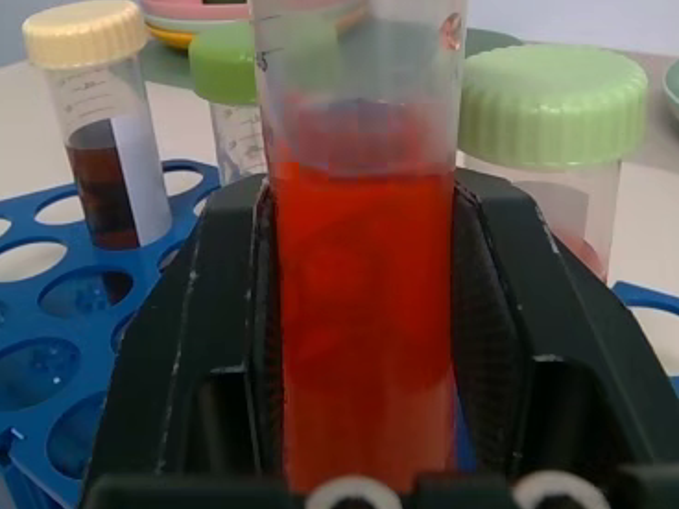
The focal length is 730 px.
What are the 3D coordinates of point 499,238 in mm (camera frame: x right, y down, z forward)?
(17, -2, 82)

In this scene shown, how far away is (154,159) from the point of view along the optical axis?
23.2cm

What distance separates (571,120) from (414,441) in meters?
0.050

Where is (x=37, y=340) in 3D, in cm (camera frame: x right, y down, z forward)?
(-7.9, 2.2, 18.8)

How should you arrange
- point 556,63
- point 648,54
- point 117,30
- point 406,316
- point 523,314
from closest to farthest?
point 523,314 < point 406,316 < point 556,63 < point 117,30 < point 648,54

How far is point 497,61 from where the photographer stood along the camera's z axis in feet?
0.422

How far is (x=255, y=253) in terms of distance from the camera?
0.079m

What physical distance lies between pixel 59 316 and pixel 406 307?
14.2 cm

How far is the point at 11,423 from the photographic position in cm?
16.1

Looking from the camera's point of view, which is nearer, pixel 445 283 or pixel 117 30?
pixel 445 283

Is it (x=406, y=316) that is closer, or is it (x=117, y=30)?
(x=406, y=316)

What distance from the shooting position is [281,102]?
0.273 ft

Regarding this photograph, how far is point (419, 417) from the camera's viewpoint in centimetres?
10.2

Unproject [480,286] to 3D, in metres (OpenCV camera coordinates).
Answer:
(0.015, 0.003, 0.081)

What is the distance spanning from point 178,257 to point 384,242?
0.024 m

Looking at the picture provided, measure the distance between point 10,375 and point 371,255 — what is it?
0.454 ft

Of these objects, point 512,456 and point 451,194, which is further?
point 451,194

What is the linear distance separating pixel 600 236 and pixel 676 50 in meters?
0.464

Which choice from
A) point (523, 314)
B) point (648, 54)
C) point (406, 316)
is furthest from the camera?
point (648, 54)

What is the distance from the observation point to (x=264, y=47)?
82 mm

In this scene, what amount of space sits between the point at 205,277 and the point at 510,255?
0.032 meters

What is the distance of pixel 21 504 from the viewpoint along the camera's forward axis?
16.7 cm

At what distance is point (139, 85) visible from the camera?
0.218 metres
